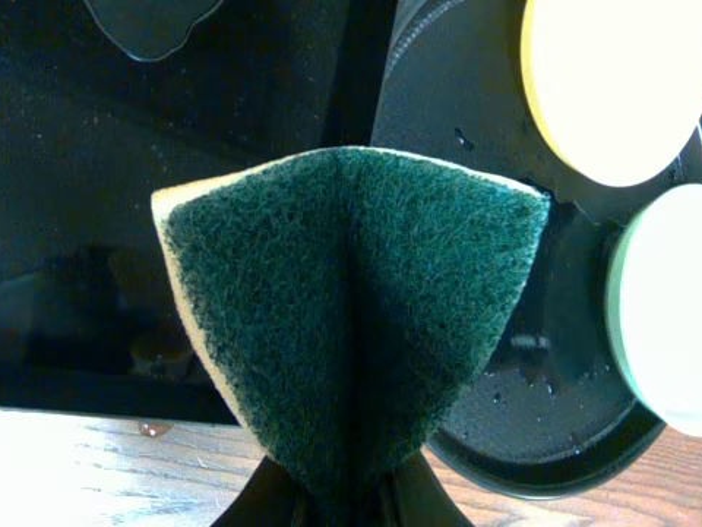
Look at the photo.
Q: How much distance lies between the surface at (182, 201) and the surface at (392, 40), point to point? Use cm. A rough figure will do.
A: 19 cm
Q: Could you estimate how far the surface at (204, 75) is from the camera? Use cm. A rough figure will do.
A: 22 cm
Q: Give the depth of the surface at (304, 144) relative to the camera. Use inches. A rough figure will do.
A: 10 in
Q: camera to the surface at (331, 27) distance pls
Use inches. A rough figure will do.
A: 10 in
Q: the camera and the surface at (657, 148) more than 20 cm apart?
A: yes
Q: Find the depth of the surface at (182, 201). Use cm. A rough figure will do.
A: 7 cm
